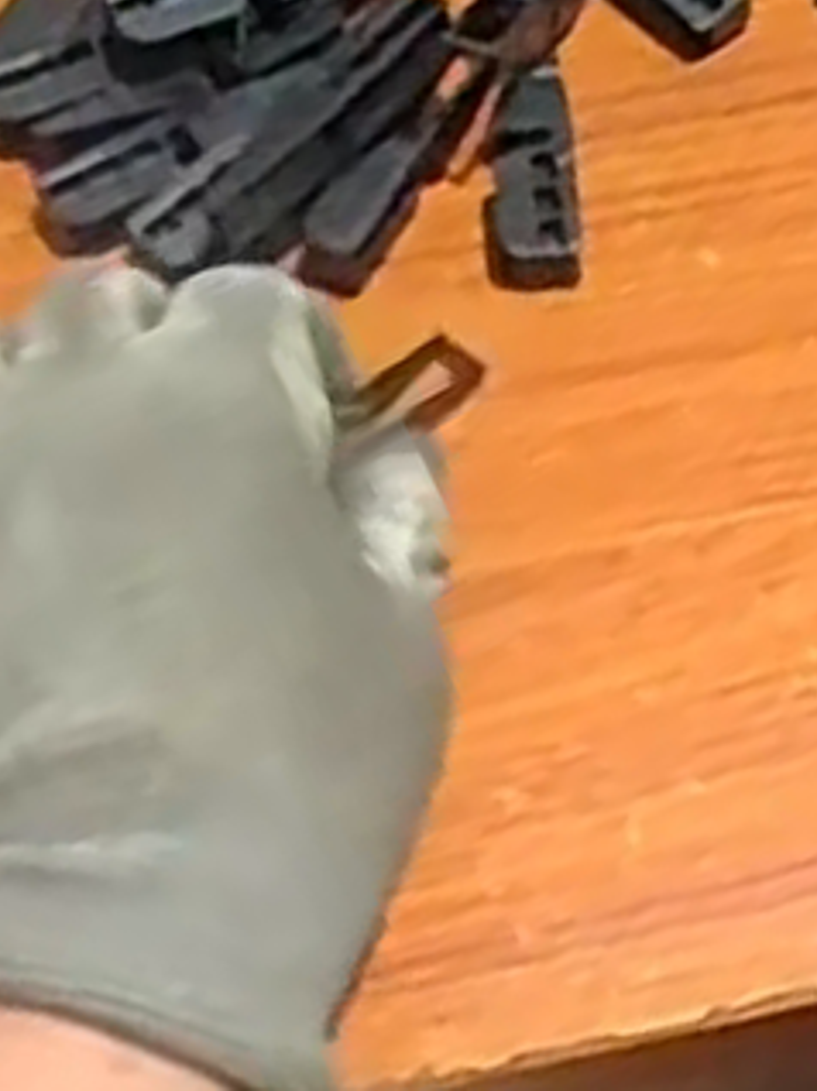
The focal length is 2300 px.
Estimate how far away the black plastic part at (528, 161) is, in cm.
44.8
